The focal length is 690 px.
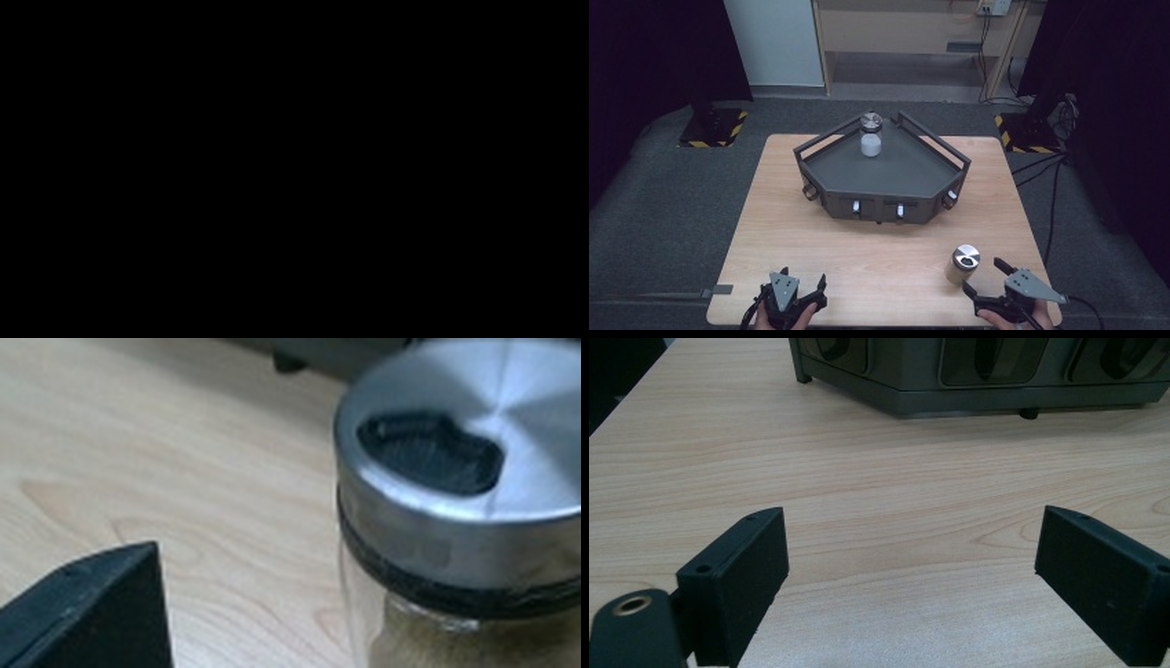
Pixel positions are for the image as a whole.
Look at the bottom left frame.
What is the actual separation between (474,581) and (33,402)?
31.2cm

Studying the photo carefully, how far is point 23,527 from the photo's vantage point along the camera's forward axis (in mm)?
288

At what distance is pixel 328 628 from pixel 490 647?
0.367 ft

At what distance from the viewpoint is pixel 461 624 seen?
10.6 centimetres

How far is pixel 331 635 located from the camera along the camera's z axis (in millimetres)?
215

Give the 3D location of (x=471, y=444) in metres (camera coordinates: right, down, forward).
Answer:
(0.028, -0.009, 0.104)

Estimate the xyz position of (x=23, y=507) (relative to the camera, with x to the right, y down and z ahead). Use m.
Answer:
(-0.101, 0.002, 0.298)

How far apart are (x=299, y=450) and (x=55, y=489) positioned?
0.325 feet

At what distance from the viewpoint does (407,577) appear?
10.6cm

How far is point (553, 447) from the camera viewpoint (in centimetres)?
10.0

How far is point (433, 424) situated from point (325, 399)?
0.22 m

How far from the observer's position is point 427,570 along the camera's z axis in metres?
0.10

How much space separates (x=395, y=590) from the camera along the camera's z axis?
110 mm

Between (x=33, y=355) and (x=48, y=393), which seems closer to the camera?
(x=48, y=393)

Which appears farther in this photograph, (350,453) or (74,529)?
(74,529)

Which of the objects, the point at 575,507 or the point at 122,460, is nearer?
the point at 575,507

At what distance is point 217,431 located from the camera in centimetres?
32.0

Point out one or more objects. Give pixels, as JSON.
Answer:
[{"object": "glass spice jar", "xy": [499, 599]}]
